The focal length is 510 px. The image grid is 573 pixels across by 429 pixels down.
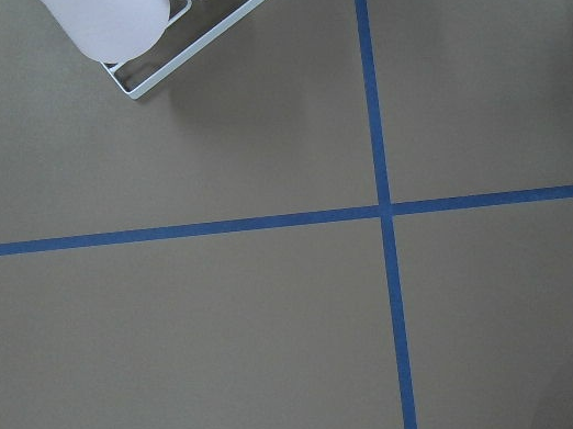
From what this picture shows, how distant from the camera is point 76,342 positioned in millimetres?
430

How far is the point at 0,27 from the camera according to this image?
18.34 inches

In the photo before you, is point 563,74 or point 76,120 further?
point 76,120

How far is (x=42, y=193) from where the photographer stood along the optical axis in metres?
0.446

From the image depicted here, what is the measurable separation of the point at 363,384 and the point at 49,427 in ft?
0.861

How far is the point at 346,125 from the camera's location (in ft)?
1.409

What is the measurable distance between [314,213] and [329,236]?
23 mm

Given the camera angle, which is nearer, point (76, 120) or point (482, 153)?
point (482, 153)

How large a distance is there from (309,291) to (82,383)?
204mm

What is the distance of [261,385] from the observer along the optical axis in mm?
413

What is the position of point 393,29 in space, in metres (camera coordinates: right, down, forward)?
(0.091, -0.158, 0.434)

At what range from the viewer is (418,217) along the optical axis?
416mm

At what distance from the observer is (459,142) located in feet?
1.377

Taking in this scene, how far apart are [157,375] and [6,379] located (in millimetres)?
131

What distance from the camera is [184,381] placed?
0.419 metres

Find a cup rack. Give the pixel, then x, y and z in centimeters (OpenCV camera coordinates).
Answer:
[188, 55], at (-8.5, -13.8, 44.4)

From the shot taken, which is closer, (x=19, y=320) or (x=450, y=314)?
(x=450, y=314)

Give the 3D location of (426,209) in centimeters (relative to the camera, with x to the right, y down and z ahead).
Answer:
(11.4, -0.4, 41.6)
